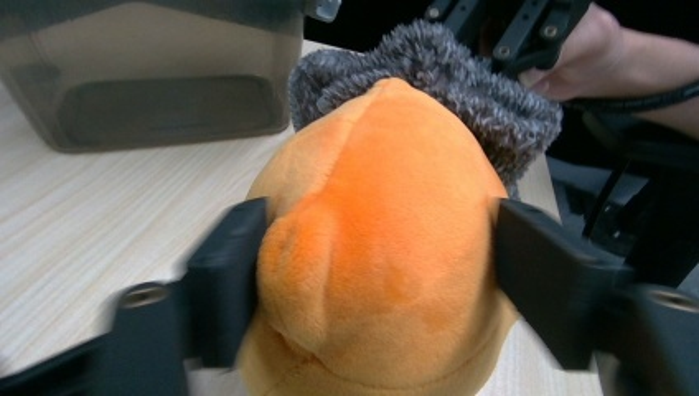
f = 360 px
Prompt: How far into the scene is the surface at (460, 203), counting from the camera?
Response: 8.6 cm

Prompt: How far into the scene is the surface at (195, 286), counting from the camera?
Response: 6.5 cm

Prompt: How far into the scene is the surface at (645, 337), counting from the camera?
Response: 5.5 cm

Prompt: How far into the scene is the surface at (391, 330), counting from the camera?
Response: 7.5 cm

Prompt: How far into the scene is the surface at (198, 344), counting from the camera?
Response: 6.7 cm

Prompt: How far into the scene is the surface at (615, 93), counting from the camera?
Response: 27.8 cm

